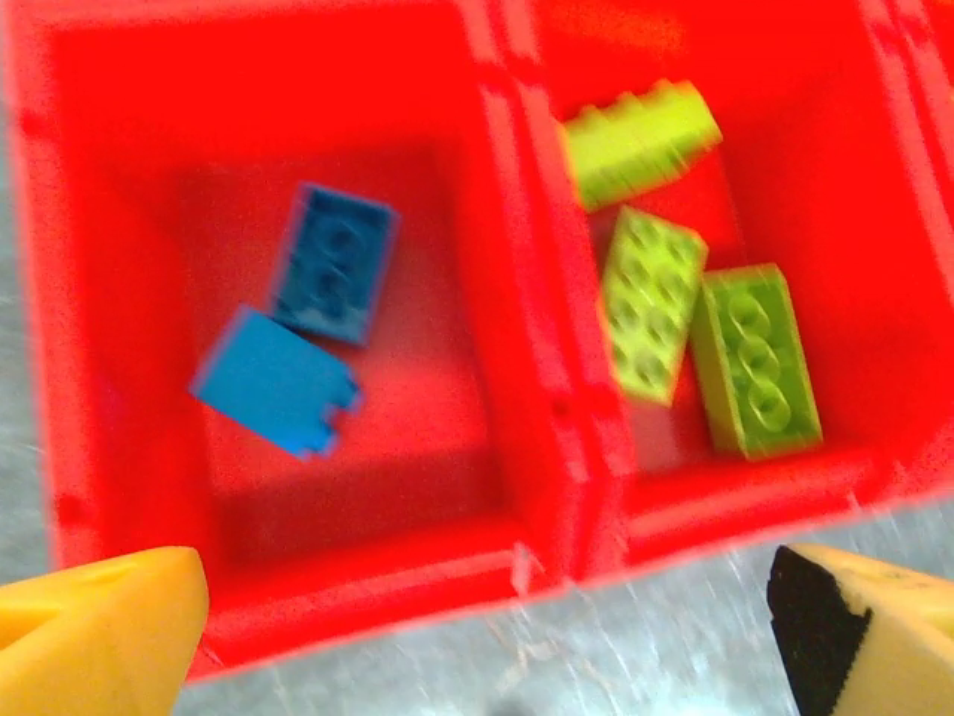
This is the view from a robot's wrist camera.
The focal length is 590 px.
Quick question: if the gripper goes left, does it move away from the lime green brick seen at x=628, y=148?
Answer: yes
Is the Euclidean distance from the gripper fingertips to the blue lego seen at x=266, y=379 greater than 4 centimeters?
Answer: yes
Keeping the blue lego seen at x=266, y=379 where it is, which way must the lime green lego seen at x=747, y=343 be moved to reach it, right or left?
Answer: left
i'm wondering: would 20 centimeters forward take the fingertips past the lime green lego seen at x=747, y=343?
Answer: yes
